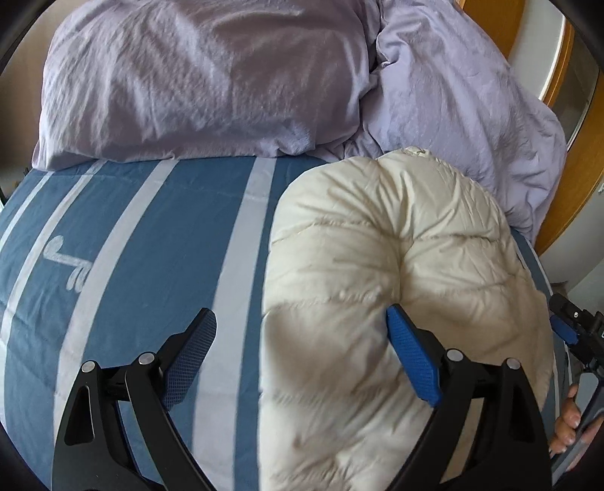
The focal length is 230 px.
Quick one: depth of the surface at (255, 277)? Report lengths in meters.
About 0.189 m
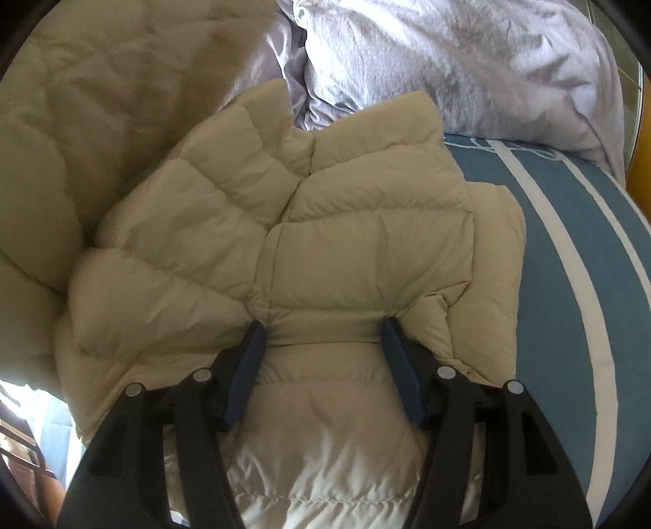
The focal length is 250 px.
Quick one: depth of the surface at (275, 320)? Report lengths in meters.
About 0.111 m
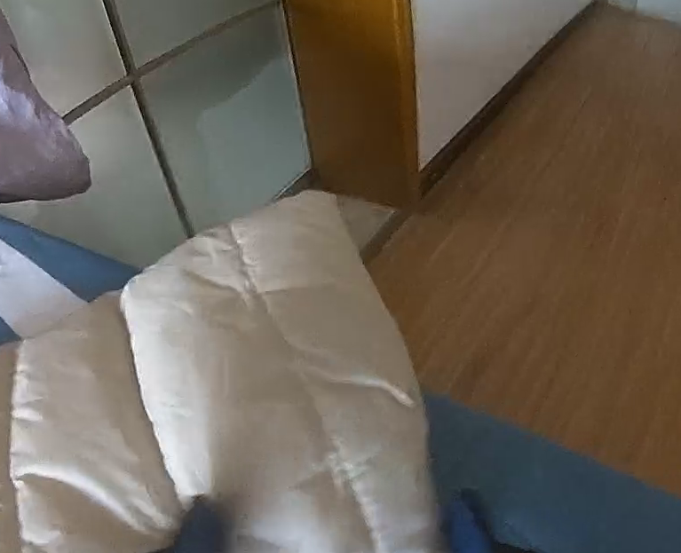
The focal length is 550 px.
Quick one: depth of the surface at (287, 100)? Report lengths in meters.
About 1.437 m
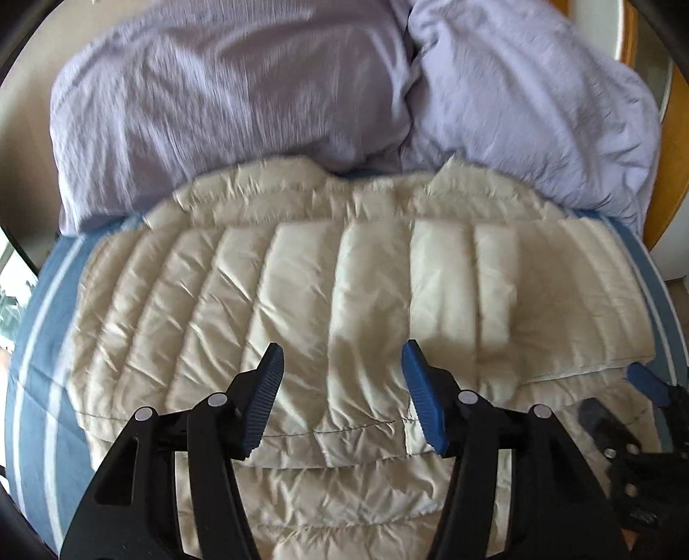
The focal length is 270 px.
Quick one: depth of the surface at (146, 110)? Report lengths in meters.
About 0.187 m
